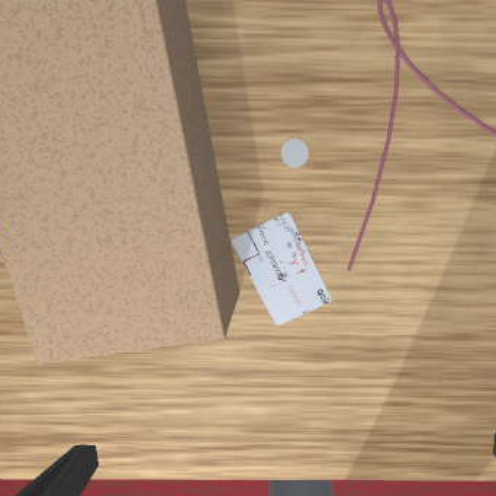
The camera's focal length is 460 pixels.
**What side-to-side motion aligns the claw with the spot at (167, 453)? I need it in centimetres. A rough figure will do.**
Left 12 cm

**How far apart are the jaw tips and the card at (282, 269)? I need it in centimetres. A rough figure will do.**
27 cm

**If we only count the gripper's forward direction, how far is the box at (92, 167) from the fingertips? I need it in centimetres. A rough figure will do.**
17 cm

